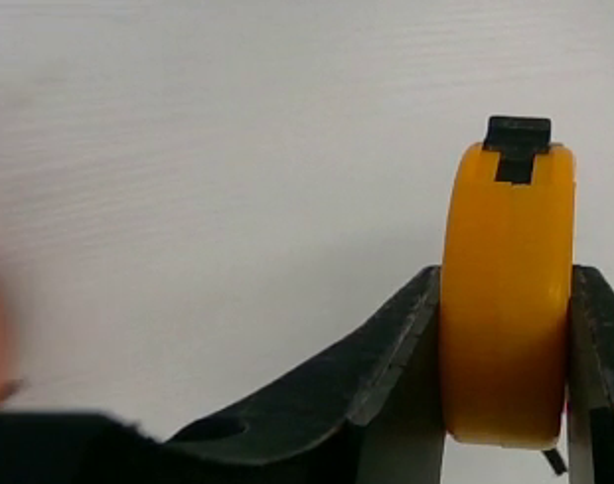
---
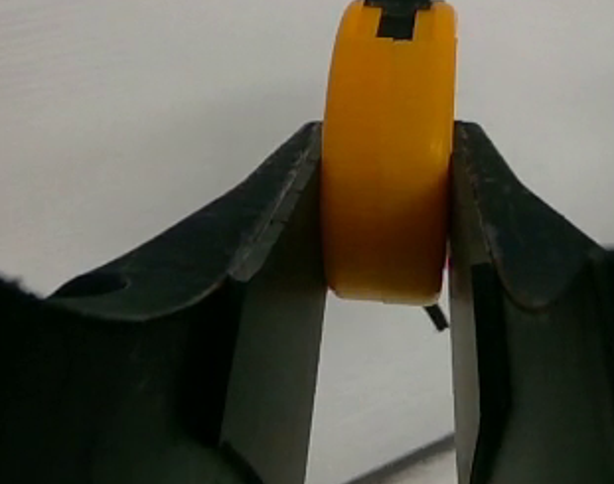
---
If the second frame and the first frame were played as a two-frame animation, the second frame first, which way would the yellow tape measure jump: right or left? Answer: right
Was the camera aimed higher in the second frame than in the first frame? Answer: no
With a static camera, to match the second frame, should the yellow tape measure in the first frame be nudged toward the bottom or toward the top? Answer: toward the top
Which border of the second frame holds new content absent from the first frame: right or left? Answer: right
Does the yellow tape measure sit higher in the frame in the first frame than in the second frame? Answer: no
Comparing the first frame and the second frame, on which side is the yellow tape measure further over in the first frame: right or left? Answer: right
